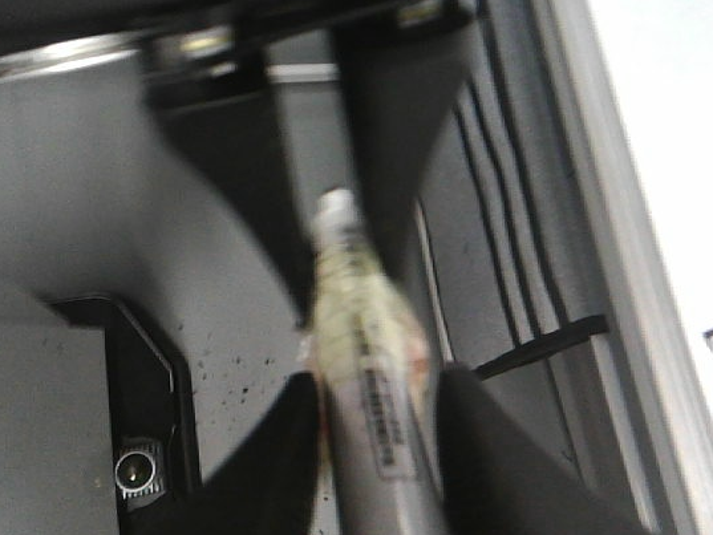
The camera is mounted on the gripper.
(1) Depth to the surface at column 708, row 413, please. No need to be exact.
Solution: The surface at column 708, row 413 sits about 11 inches away.
(2) Range to the surface at column 250, row 60? No need to be exact.
Solution: I'd say 4 inches.
(3) Along the viewing direction, how far away is the surface at column 144, row 300? No need to be exact.
Solution: The camera is 43 inches from the surface at column 144, row 300.
